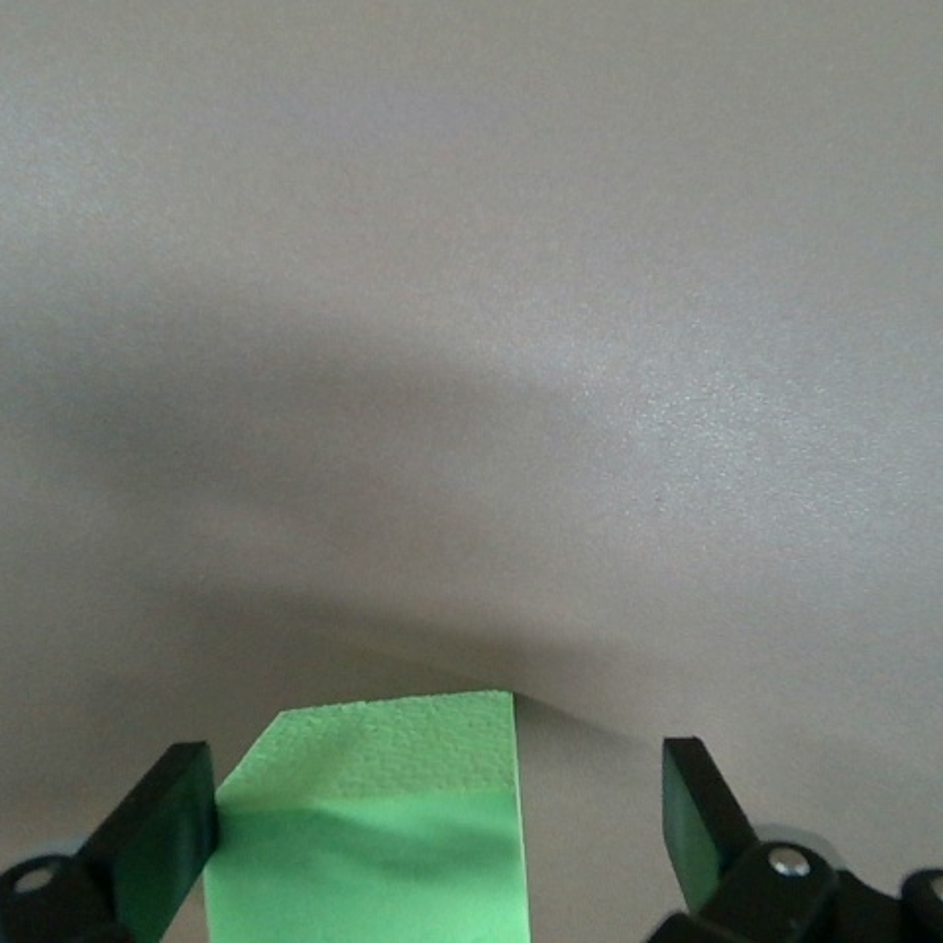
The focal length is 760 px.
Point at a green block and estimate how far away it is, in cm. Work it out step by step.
Location: (372, 824)
Edge pixels: (221, 817), (519, 817)
Span in pixels = 519 - 221 = 298 px
Physical span ≈ 5.5 cm
Depth = focal length * physical span / span in pixels = 760 * 5.5 / 298 = 14.0 cm
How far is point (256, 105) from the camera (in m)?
0.182
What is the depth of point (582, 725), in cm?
19.9
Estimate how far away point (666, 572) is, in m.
0.196
